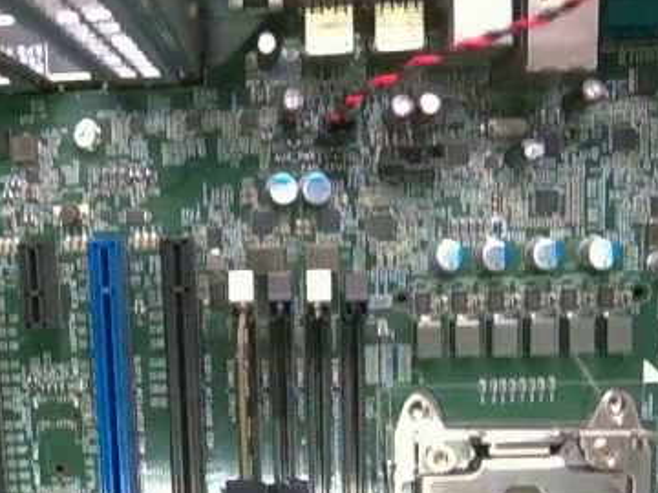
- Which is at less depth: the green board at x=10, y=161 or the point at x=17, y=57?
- the point at x=17, y=57
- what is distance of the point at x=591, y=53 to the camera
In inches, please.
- 7.2 in
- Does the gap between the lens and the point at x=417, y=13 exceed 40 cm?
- no
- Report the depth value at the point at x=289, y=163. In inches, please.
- 8.2 in
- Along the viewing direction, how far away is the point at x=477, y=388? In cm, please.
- 21.4 cm
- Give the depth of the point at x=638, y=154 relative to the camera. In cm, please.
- 21.5 cm
